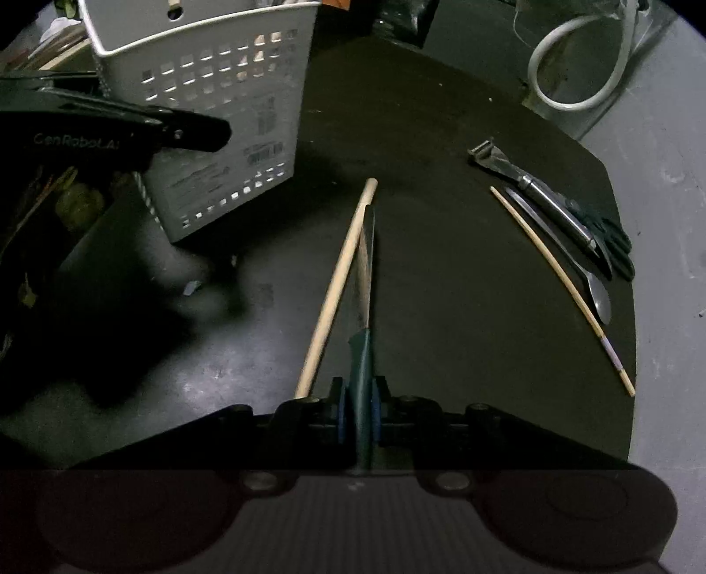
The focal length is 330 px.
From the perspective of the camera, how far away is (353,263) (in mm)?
217

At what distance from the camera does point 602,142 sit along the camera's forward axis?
44.0cm

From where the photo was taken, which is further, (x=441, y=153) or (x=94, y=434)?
(x=441, y=153)

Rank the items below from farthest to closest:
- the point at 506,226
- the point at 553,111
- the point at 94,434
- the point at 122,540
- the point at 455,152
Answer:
the point at 553,111, the point at 455,152, the point at 506,226, the point at 94,434, the point at 122,540

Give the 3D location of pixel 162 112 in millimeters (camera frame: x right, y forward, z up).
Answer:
(-84, 102, 84)

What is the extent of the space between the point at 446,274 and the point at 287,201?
128 millimetres

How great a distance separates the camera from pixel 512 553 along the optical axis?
0.113 feet

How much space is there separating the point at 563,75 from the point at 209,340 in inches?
32.82

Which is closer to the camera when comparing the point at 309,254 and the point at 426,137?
the point at 309,254

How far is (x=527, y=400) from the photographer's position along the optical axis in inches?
7.78

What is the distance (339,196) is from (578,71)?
69.2 cm

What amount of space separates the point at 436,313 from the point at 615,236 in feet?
0.939

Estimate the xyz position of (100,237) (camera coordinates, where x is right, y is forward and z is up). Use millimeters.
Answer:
(-199, 191, 56)

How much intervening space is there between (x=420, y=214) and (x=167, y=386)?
0.711 feet

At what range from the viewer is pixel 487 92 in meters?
0.402

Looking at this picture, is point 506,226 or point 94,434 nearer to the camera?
point 94,434

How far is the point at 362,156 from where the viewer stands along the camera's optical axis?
0.875 ft

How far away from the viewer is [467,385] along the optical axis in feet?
0.640

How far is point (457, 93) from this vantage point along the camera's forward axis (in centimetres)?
37.2

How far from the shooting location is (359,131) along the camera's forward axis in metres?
0.284

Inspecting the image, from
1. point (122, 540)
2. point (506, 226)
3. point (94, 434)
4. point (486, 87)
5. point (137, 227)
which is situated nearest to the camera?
point (122, 540)

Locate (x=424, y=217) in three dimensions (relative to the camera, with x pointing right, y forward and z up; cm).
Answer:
(5.3, 24.7, 7.3)

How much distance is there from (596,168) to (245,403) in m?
0.574
